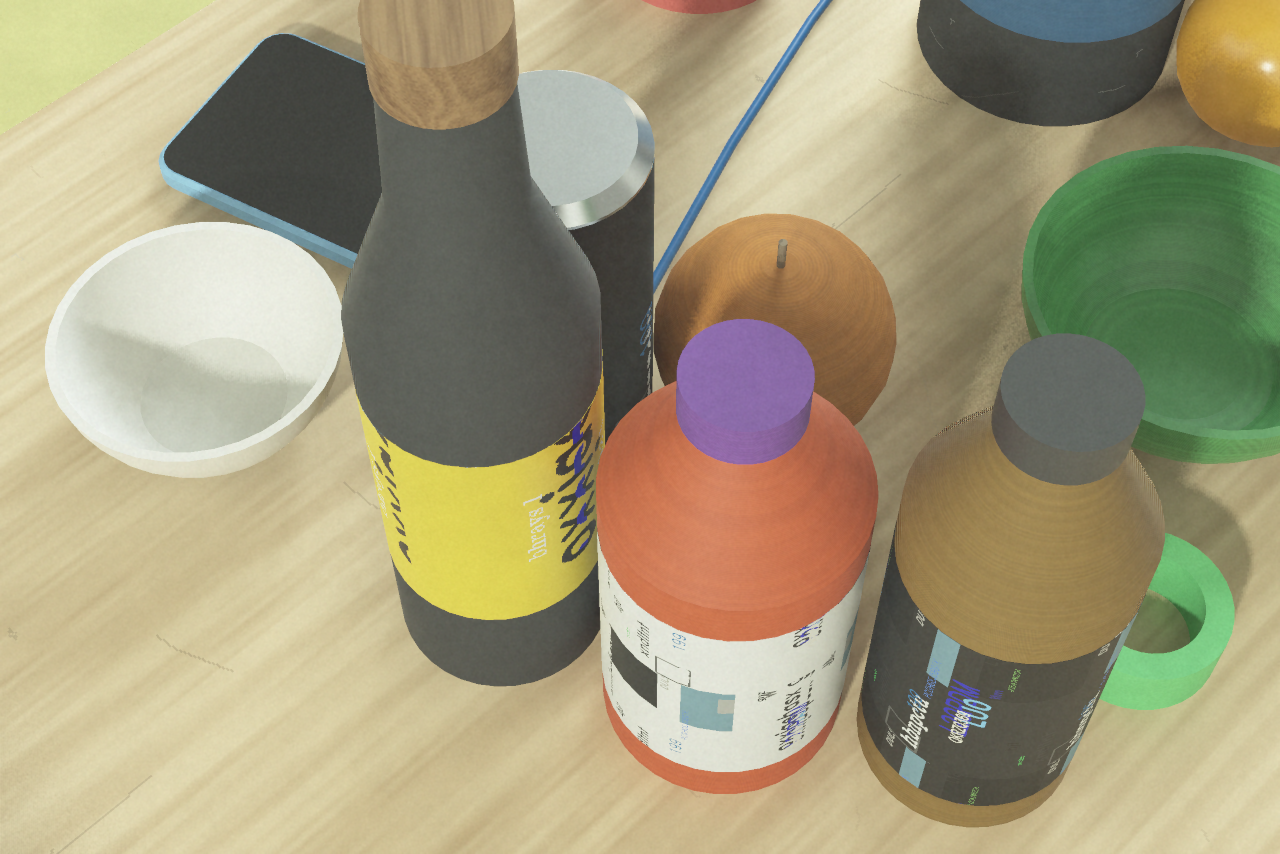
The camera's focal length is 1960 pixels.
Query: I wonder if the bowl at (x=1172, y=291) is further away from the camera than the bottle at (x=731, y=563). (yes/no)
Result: yes
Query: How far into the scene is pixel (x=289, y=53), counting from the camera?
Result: Looks like 67.5 cm.
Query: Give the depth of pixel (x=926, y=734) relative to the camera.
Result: I'd estimate 49.3 cm.
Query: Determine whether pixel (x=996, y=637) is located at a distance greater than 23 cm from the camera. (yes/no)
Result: yes
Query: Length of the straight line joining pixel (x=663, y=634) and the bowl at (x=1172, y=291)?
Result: Close to 24.4 cm.
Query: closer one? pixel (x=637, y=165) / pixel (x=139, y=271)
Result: It looks like pixel (x=637, y=165) is nearer.
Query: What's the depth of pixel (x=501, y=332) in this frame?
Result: Maybe 42.5 cm.
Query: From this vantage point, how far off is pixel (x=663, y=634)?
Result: It's 46.5 cm away.
